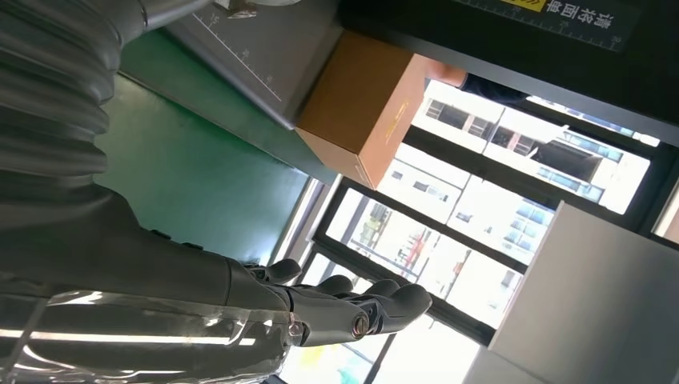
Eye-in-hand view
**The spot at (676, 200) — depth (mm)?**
1898 millimetres

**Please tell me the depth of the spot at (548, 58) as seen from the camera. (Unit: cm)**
35.8 centimetres

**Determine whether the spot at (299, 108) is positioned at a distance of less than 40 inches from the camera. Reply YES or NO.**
YES

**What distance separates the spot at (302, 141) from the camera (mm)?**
534 millimetres

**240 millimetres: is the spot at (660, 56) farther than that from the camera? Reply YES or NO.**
YES

